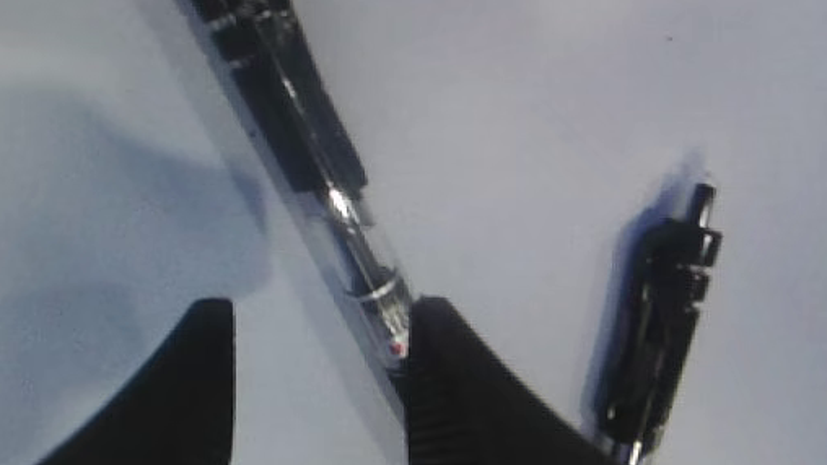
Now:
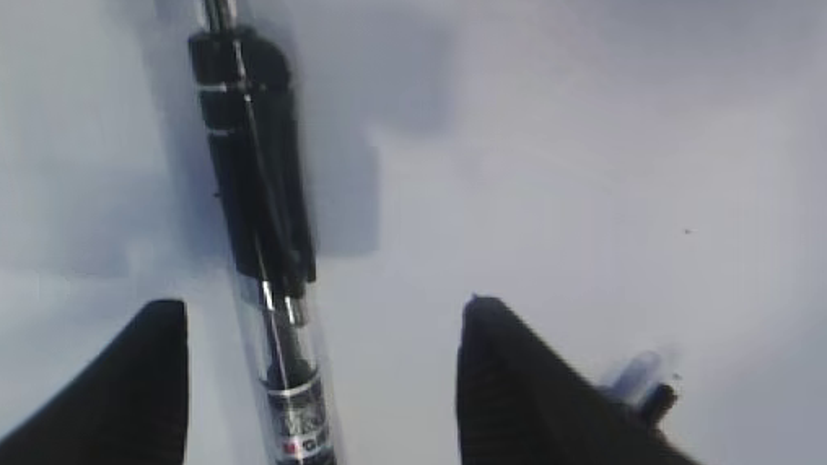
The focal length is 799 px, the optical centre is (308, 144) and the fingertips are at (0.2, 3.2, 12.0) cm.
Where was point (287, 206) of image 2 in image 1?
[318, 118]
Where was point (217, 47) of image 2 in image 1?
out of view
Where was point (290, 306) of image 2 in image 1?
[354, 210]
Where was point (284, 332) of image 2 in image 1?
[356, 238]
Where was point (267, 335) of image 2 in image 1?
[341, 247]
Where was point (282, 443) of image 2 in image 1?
[387, 344]
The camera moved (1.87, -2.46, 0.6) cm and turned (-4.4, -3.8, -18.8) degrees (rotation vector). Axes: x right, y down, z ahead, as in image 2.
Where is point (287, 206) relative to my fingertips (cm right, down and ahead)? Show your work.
Same point in image 1: (318, 118)
Lens distortion: small
Without the rotation = (318, 118) rotated by (4.4, 3.8, 18.8) degrees = (388, 71)
Parallax in y = 71 − 206 = -135 px
Pixels from centre = 71 − 144 = -73 px
Depth = (focal length × move down − pixels from centre × move ahead) ÷ parallax = (799 × (-2.46) − (-73) × 0.6) ÷ (-135) = (-1965.54 − (-43.8)) ÷ (-135) = -1921.74 ÷ (-135) = 14.2 cm
Right of the camera = (x − centre x) × depth ÷ focal length = (287 − 308) × 14.2 ÷ 799 = -0.4 cm
Down from the camera = (y − centre y) × depth ÷ focal length = (206 − 144) × 14.2 ÷ 799 = 1.1 cm
From the fingertips = (right, down, depth) − fingertips = (-0.4, 1.1, 14.2) − (0.2, 3.2, 12.0) = (-0.6, -2.1, 2.2) cm
Would closing now pinch that exact spot? no
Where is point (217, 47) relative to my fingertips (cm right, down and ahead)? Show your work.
Same point in image 1: out of view, so can't triangulate
Estimated depth ≈ 12.9 cm
Right of the camera = (x − centre x) × depth ÷ focal length = (217 − 308) × 12.9 ÷ 799 = -1.5 cm
Down from the camera = (y − centre y) × depth ÷ focal length = (47 − 144) × 12.9 ÷ 799 = -1.6 cm
From the fingertips = (right, down, depth) − fingertips = (-1.5, -1.6, 12.9) − (0.2, 3.2, 12.0) = (-1.7, -4.8, 0.9) cm
Would closing now pinch that exact spot? no
